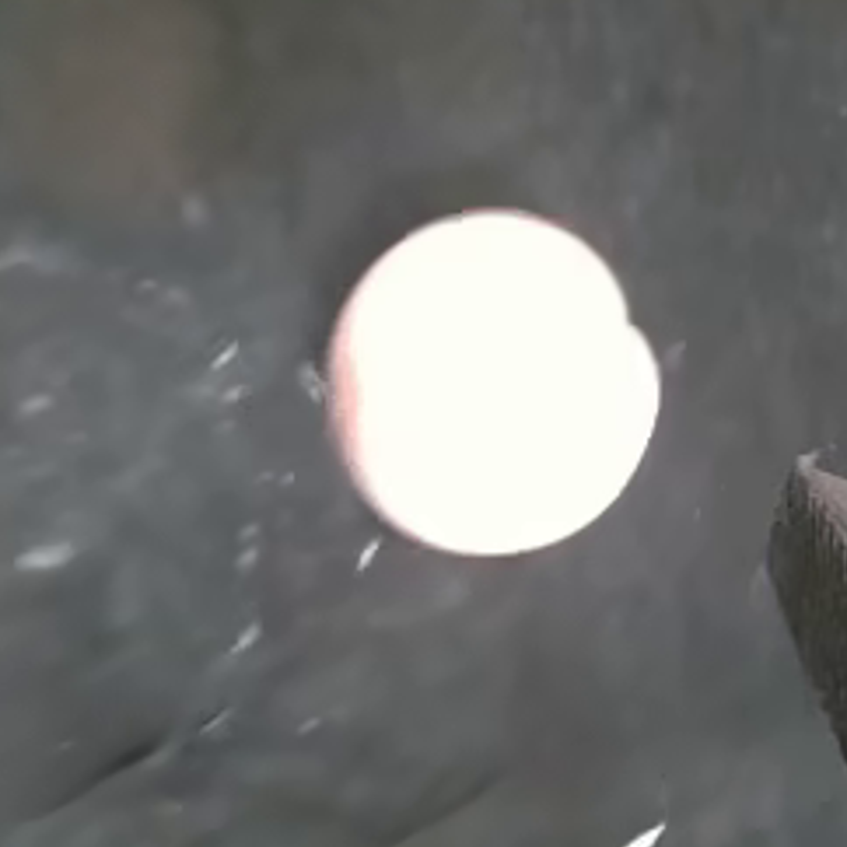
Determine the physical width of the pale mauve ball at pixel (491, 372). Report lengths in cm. about 6.6 cm
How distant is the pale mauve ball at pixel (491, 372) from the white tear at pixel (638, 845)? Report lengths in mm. about 153 mm
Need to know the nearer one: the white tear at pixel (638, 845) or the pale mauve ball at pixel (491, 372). the pale mauve ball
